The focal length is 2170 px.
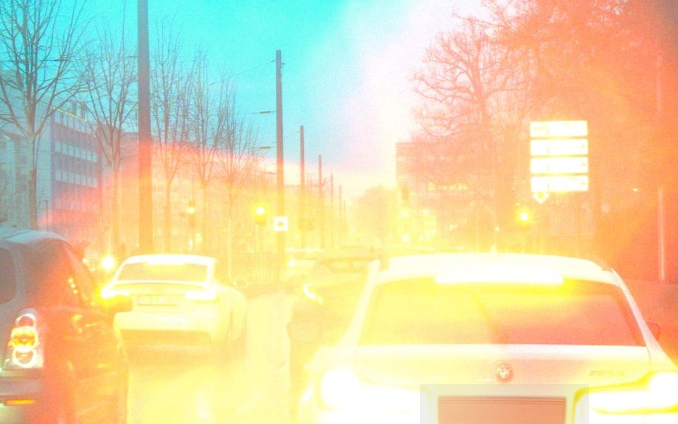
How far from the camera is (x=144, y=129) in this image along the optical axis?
45.8 meters

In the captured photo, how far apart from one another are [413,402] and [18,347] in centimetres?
340

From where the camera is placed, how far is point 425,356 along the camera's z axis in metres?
9.19

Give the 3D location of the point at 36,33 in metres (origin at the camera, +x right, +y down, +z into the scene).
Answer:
(-4.96, -2.90, 35.92)

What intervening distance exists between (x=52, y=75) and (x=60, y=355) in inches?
968

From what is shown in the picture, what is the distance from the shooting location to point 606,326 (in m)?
9.22

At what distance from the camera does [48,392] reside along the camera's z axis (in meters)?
11.7

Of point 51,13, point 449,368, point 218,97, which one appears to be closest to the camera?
point 449,368

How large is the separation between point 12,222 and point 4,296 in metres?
0.40

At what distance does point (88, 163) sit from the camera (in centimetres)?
1181

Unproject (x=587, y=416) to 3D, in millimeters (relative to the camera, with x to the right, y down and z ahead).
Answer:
(1059, 863, 9202)

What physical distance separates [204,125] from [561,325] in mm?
47948

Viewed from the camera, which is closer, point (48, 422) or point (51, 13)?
point (48, 422)

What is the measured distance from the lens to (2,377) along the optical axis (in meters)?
11.8

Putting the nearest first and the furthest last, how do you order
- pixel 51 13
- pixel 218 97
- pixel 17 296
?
pixel 17 296 → pixel 51 13 → pixel 218 97

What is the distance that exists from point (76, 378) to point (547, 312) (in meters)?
3.42

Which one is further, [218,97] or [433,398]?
[218,97]

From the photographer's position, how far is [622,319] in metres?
9.22

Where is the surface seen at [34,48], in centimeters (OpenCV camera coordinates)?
(-497, -265, 3575)

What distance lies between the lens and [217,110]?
6607cm

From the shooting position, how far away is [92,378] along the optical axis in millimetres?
11813

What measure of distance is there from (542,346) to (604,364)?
11.0 inches

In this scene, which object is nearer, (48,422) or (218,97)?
(48,422)
